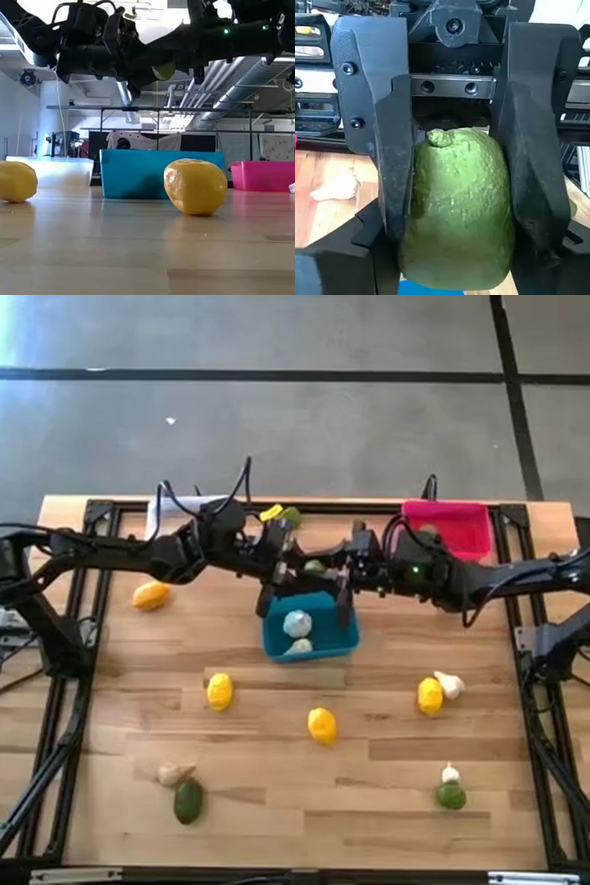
What distance is the green oval fruit at pixel (x=452, y=197) from the camera at?
A: 2 inches
B: 3 inches
B
